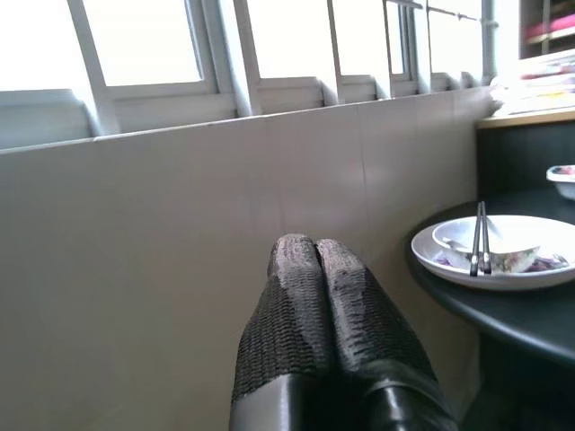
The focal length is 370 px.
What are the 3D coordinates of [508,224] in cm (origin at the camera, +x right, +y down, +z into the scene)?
(30.9, 0.9, 52.0)

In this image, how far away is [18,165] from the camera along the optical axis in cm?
25.7

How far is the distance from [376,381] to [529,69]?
1140 millimetres

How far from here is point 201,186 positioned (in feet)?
1.202

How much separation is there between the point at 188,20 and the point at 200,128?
0.607 feet

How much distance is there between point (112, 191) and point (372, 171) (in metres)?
0.414

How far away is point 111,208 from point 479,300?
1.318ft

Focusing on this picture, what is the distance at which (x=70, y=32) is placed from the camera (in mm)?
320

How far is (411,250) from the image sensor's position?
0.567 m

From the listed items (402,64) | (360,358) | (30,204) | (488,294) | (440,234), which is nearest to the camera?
(360,358)

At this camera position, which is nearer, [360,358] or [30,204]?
[360,358]

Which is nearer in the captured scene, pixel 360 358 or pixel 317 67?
pixel 360 358

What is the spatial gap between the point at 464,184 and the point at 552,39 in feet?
2.399

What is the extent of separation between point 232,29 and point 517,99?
0.839 m

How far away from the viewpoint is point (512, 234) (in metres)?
0.516

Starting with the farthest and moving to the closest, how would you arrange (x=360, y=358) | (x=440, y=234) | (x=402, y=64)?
(x=402, y=64)
(x=440, y=234)
(x=360, y=358)

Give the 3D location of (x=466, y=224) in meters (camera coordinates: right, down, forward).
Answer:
(0.258, 0.010, 0.538)

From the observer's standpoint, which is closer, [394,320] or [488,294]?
[394,320]

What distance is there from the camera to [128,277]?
1.055ft

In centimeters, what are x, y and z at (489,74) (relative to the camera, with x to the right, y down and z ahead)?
(60.4, -43.8, 111.0)

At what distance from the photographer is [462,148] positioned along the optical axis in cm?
88.0

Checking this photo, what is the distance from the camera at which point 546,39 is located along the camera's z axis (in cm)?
120.9

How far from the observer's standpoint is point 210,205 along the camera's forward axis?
377mm
